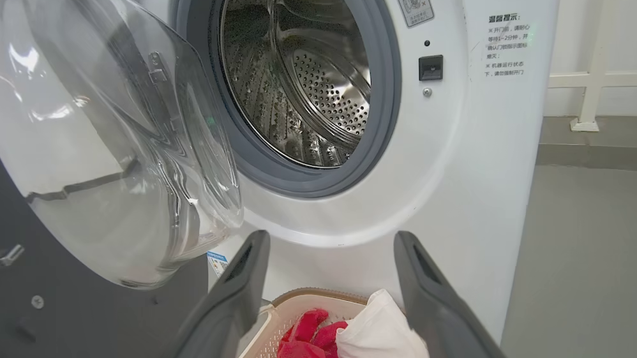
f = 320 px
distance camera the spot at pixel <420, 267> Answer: Around 86 mm.
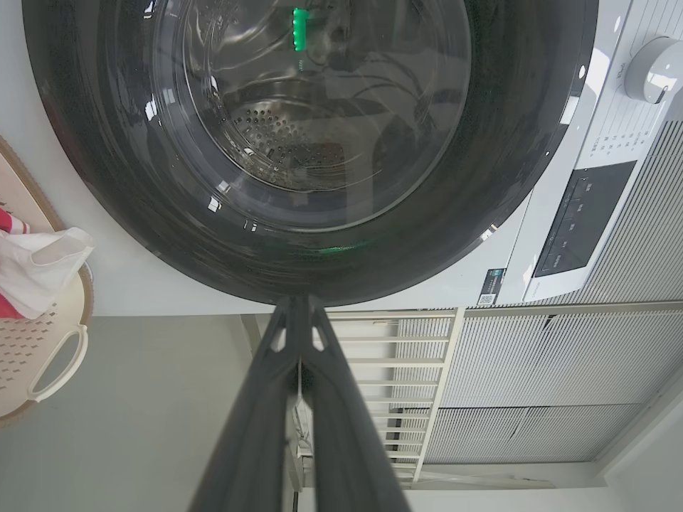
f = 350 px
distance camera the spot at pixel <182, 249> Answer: Around 397 mm.
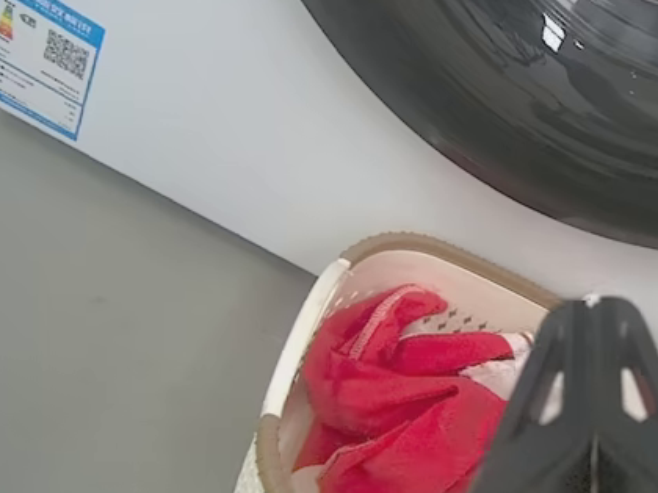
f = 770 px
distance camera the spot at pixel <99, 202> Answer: Around 662 mm.
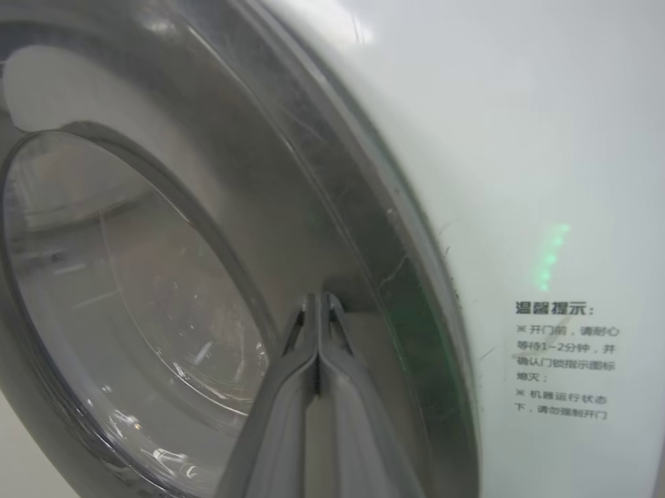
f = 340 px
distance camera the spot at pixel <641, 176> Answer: Around 104 mm.
